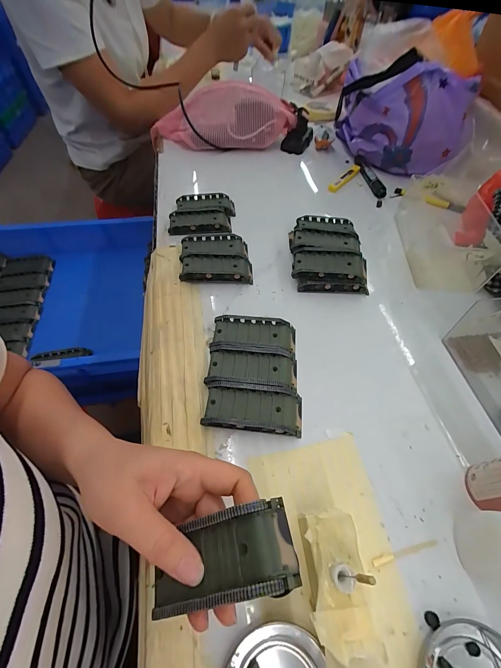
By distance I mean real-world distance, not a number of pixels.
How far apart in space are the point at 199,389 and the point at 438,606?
0.261 metres

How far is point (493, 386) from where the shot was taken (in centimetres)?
32.2

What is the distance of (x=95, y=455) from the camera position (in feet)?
0.687

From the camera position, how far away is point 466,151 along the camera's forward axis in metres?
0.502

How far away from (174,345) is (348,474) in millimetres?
223

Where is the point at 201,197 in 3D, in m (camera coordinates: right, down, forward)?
(-0.085, -0.237, 0.507)

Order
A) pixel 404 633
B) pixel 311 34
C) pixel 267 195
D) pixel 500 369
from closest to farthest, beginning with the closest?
1. pixel 404 633
2. pixel 500 369
3. pixel 267 195
4. pixel 311 34

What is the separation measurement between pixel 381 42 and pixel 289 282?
1.729ft

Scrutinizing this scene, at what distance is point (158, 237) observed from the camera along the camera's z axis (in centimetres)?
46.1

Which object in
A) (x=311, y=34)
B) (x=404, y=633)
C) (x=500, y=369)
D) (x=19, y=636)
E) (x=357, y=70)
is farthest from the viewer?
(x=311, y=34)

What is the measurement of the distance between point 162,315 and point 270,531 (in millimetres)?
267

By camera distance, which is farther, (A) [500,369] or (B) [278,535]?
(A) [500,369]

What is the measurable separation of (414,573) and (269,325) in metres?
0.256

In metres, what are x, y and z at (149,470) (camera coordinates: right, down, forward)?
(-0.068, 0.091, 0.195)

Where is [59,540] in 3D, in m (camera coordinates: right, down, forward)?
(-0.124, 0.134, 0.190)

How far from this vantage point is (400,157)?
1.828 ft

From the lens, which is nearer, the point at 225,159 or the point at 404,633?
the point at 404,633

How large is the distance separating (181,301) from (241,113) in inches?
19.70

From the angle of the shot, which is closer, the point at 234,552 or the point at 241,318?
the point at 234,552

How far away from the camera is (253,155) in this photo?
2.126 ft

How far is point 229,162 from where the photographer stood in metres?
0.661

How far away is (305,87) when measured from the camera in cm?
85.8

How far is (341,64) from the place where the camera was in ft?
2.714
